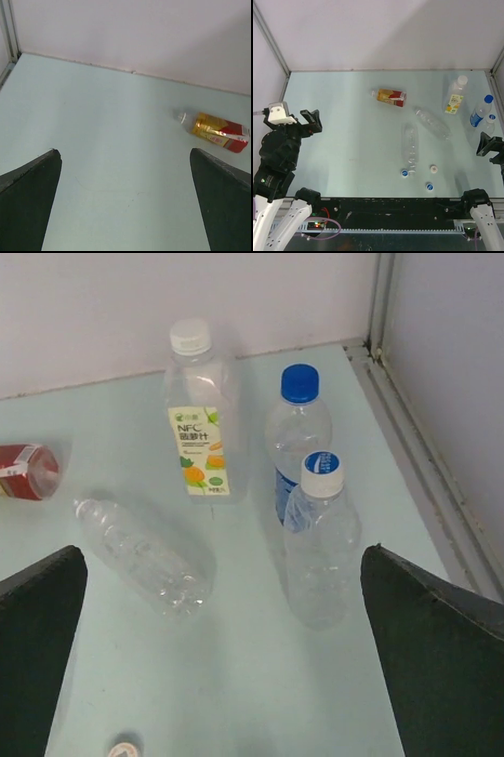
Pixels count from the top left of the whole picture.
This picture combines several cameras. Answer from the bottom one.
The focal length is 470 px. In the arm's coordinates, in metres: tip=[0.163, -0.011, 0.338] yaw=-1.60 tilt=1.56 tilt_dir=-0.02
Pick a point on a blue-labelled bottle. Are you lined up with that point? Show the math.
Blue-labelled bottle: at (297, 433)
Going straight down, the gripper lands at: (276, 753)
Offset right in the picture ≈ 0.040 m
Offset up in the picture ≈ 0.202 m
Picture right, in the arm's axes = (cos(yaw), sin(yaw)) = (cos(-1.60), sin(-1.60)) = (-0.029, -1.000)
Picture up, in the arm's axes = (-sin(yaw), cos(yaw)) = (1.000, -0.029)
Move = offset right × picture right + offset up × picture up = 0.040 × (-0.029, -1.000) + 0.202 × (1.000, -0.029) = (0.201, -0.046) m
Target = tip + move = (0.163, -0.011) + (0.201, -0.046) = (0.364, -0.057) m
Distance to move = √(0.201² + (-0.046)²) = 0.206 m
Lined up (within 0.02 m)? 0.206 ≥ 0.02, so no
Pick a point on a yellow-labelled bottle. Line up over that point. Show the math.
Yellow-labelled bottle: at (199, 416)
Going straight down, the gripper lands at: (276, 753)
Offset right in the picture ≈ -0.051 m
Offset up in the picture ≈ 0.281 m
Picture right, in the arm's axes = (cos(yaw), sin(yaw)) = (cos(-1.60), sin(-1.60)) = (-0.029, -1.000)
Picture up, in the arm's axes = (-sin(yaw), cos(yaw)) = (1.000, -0.029)
Move = offset right × picture right + offset up × picture up = -0.051 × (-0.029, -1.000) + 0.281 × (1.000, -0.029) = (0.282, 0.043) m
Target = tip + move = (0.163, -0.011) + (0.282, 0.043) = (0.445, 0.032) m
Distance to move = √(0.282² + 0.043²) = 0.285 m
Lined up before moving (within 0.02 m)? 0.285 ≥ 0.02, so no
